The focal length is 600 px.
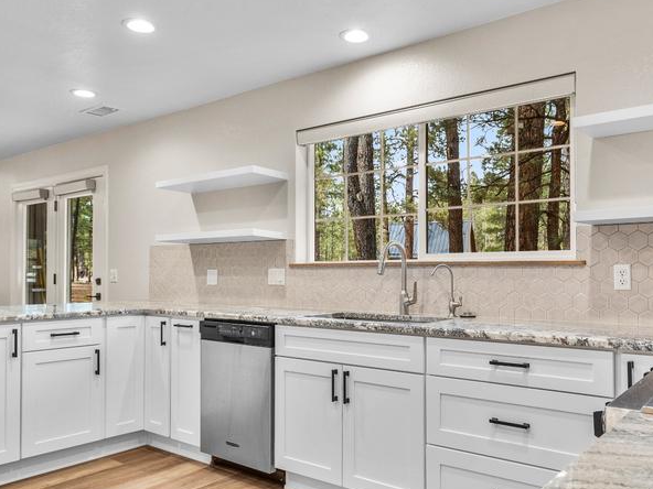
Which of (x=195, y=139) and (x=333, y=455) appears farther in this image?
(x=195, y=139)

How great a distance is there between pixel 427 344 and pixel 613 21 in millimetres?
1691

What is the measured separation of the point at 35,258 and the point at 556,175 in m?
5.47

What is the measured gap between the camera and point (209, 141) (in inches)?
182

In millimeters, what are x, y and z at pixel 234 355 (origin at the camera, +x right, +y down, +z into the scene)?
(-502, 618, 3353)

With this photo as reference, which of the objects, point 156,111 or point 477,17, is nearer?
point 477,17

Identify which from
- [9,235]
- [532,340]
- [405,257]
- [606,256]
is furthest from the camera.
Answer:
[9,235]

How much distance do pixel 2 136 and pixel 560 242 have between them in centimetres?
514

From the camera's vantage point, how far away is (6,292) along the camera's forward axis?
6.77m

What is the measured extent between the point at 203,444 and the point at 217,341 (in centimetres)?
63

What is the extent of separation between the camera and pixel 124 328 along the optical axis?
3900 millimetres

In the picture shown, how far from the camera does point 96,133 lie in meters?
5.64

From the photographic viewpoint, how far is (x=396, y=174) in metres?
3.59

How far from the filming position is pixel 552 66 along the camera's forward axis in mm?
2869

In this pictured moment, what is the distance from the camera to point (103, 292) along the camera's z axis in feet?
18.0

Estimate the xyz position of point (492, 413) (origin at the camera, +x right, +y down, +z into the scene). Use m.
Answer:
(0.66, 0.68, 2.34)

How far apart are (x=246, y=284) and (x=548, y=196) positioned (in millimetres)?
2175

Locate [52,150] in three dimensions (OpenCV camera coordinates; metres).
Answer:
(-2.67, -0.91, 6.14)

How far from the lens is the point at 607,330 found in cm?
231

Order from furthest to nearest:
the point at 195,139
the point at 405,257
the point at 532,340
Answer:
the point at 195,139 > the point at 405,257 > the point at 532,340

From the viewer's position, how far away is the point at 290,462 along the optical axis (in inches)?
121

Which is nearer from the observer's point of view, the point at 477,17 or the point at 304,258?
the point at 477,17

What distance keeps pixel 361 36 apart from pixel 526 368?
2.03 metres
